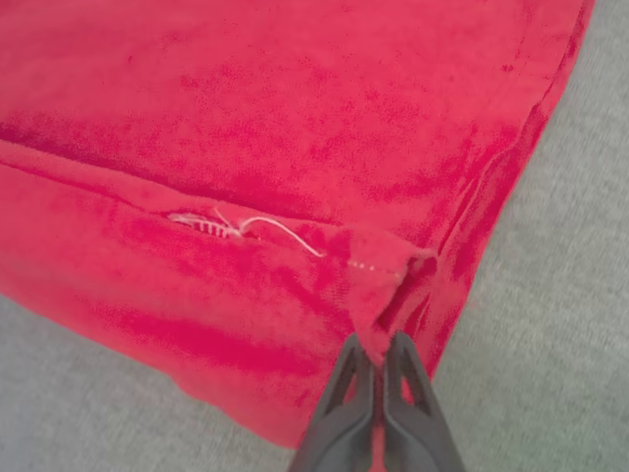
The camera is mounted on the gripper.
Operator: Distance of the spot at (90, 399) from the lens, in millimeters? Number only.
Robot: 175
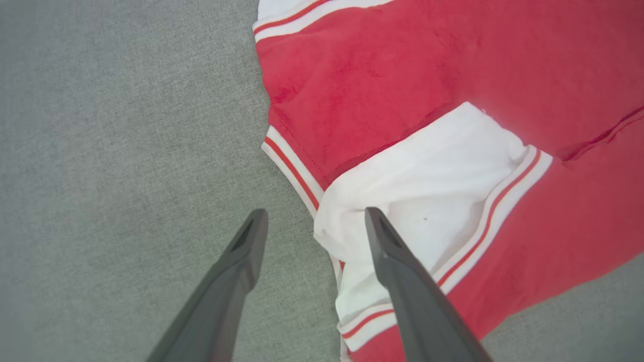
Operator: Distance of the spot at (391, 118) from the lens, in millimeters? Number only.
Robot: 168
